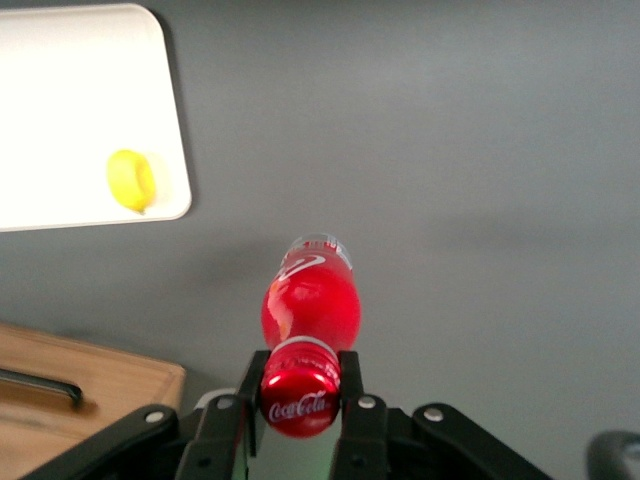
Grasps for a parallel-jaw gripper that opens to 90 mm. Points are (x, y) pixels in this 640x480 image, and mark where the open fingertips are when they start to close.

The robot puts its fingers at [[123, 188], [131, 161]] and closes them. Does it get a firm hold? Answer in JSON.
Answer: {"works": false, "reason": "too_narrow"}

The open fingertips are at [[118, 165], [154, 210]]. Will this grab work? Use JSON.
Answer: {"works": false, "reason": "finger_hits_object"}

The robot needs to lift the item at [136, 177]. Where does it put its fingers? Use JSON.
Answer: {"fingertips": [[102, 188], [166, 173]]}

